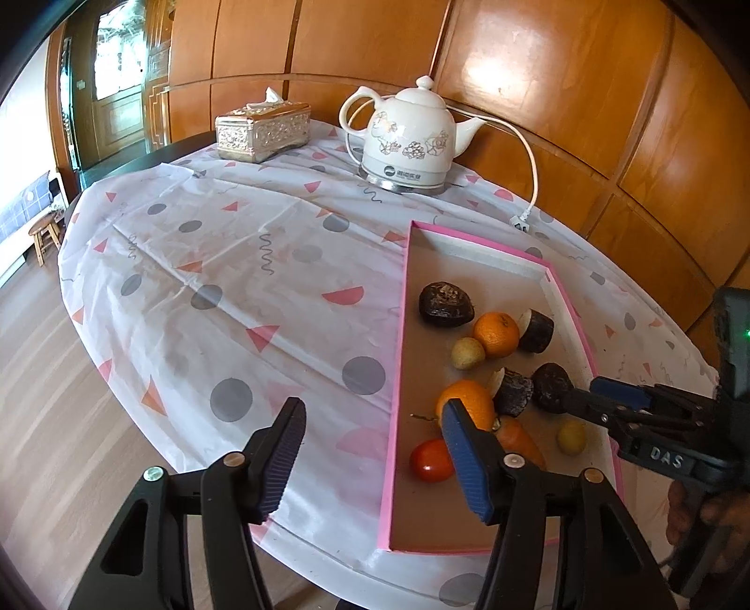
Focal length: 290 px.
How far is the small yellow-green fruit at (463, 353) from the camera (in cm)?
21.5
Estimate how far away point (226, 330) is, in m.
0.201
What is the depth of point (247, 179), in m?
0.373
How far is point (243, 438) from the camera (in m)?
0.157
